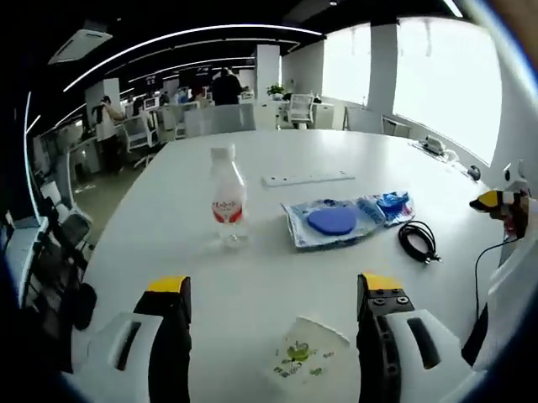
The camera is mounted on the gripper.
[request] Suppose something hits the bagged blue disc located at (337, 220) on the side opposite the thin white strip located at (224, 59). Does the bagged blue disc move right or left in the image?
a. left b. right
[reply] a.
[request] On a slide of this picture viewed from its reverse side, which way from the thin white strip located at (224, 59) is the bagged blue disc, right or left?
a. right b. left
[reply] b.
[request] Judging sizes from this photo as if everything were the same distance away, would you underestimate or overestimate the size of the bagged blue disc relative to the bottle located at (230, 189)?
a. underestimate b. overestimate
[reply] a.
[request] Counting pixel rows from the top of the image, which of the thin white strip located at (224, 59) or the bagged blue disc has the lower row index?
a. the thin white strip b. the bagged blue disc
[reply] a.
